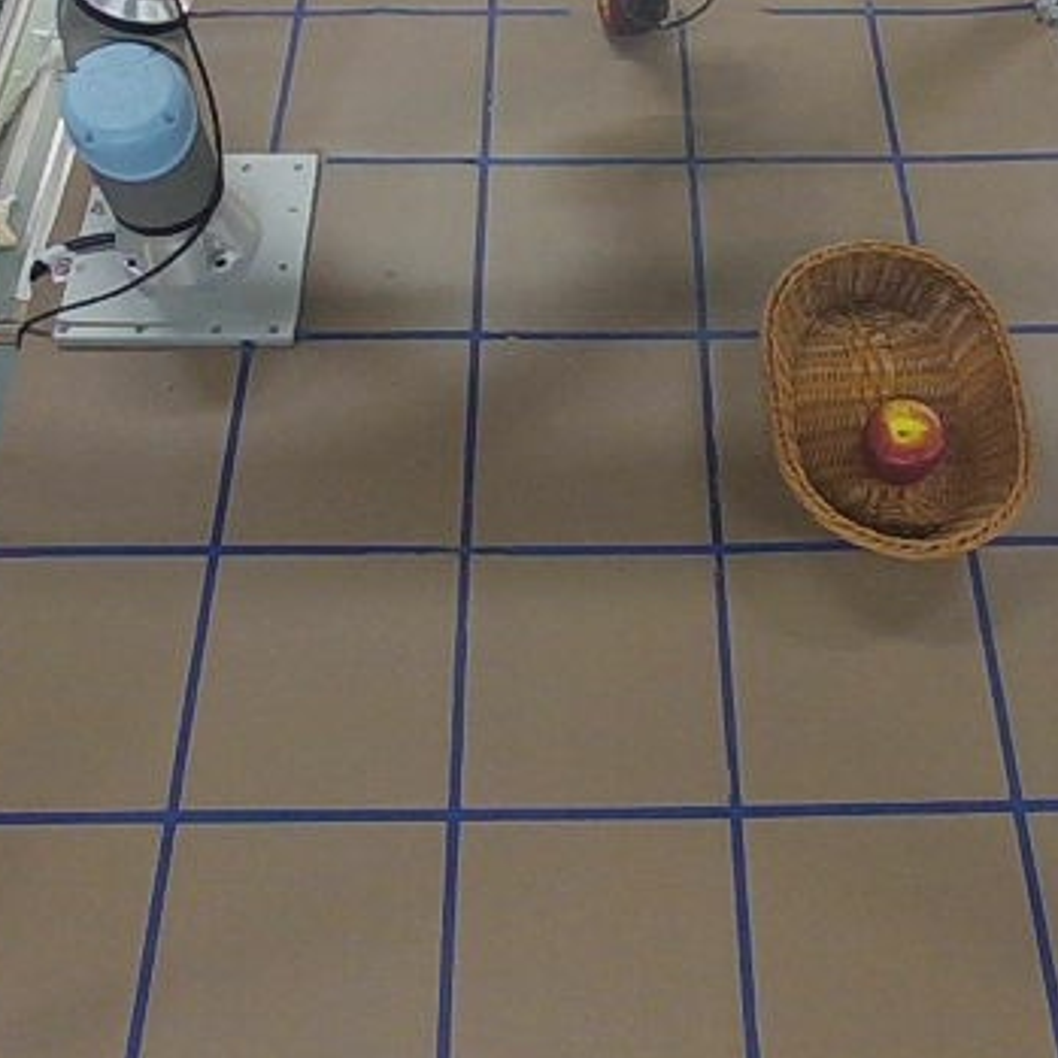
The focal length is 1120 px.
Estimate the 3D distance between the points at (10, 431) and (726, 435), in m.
0.720
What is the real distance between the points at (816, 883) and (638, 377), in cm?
49.9
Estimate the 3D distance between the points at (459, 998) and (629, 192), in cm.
81.7
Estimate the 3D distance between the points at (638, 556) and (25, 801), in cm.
57.1
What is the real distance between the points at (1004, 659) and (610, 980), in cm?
43.9
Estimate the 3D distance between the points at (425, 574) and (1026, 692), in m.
0.552
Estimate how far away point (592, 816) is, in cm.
94.5
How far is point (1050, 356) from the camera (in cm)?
116.1
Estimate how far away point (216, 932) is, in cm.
90.3
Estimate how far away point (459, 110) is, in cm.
133.9
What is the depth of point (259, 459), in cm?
111.4
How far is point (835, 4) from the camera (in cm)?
142.2
